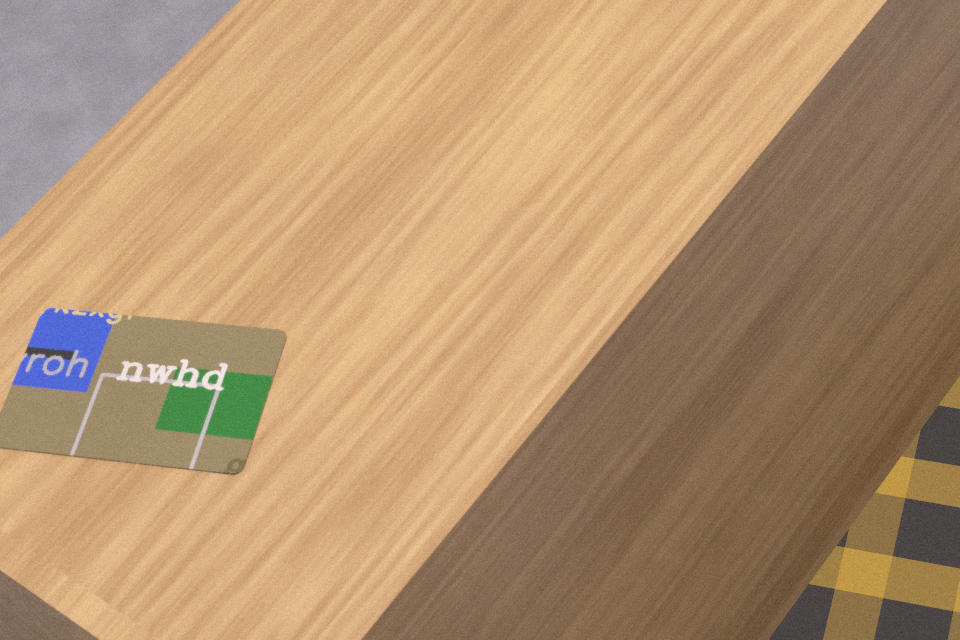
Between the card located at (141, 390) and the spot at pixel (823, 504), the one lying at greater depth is the spot at pixel (823, 504).
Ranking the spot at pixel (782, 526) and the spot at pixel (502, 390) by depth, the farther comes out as the spot at pixel (782, 526).
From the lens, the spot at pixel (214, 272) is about 70 cm away.
